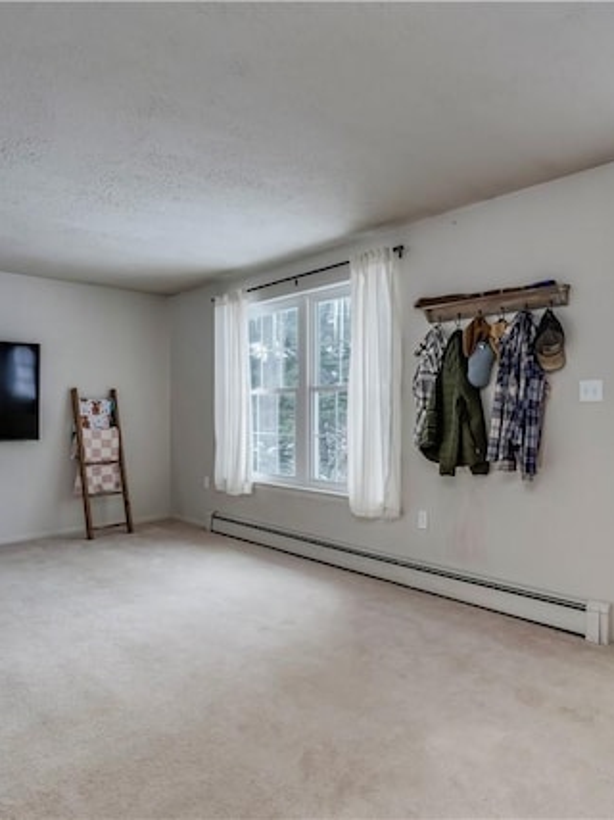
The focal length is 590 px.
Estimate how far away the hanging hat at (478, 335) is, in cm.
343.0
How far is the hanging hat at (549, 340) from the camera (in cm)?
308.6
